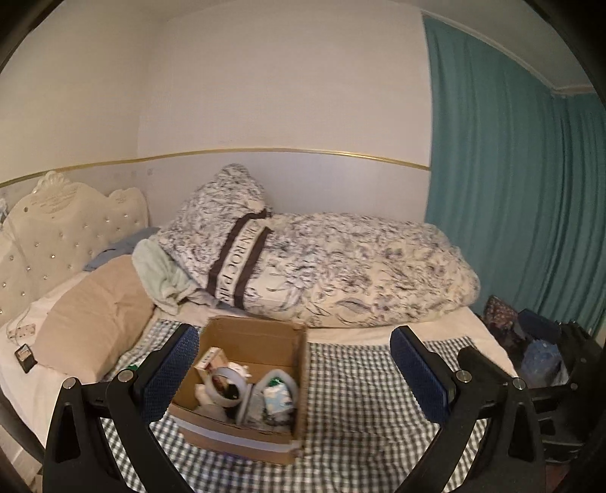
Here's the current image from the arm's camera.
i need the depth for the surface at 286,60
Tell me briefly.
The estimated depth of the surface at 286,60 from the camera is 106.3 cm.
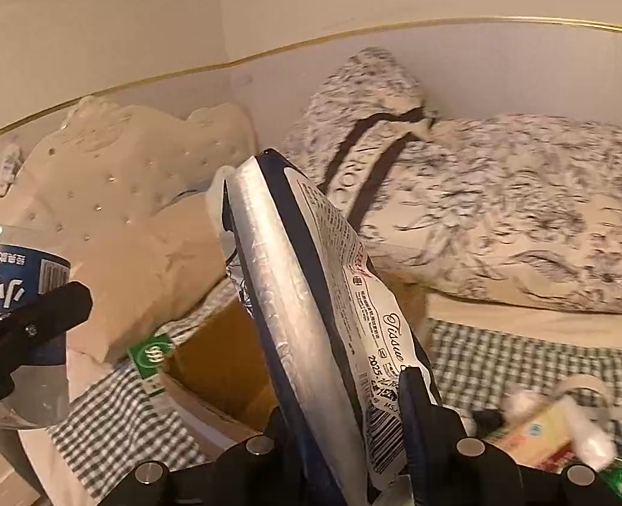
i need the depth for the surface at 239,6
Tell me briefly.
The estimated depth of the surface at 239,6 from the camera is 157.5 cm.
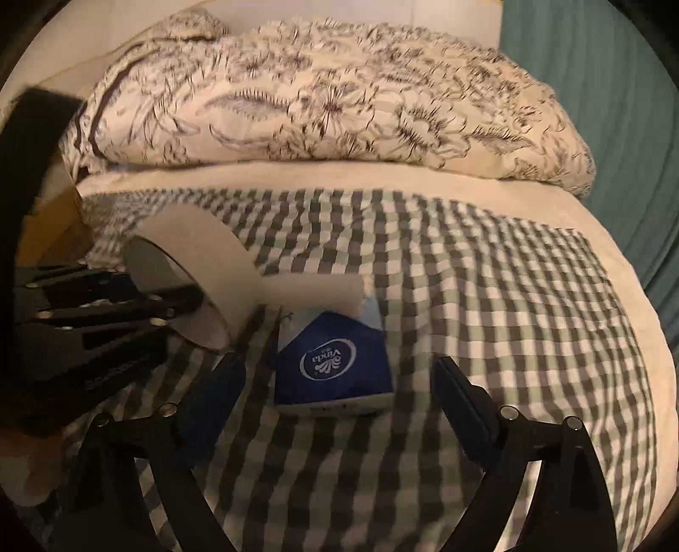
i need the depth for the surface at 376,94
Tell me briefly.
The estimated depth of the surface at 376,94 from the camera is 26.2 cm.
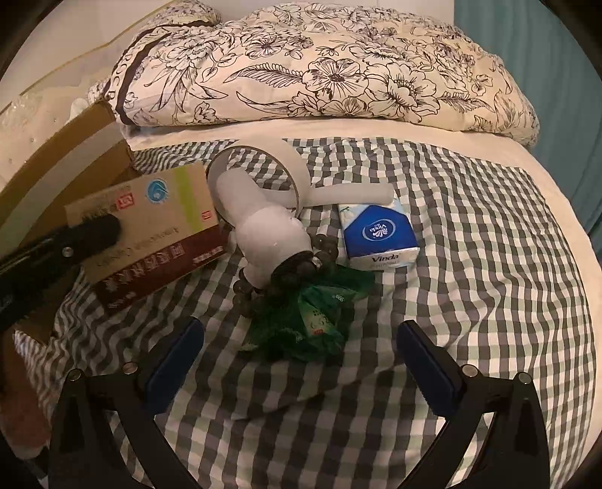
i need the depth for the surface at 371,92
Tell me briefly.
The estimated depth of the surface at 371,92 from the camera is 29.2 cm.
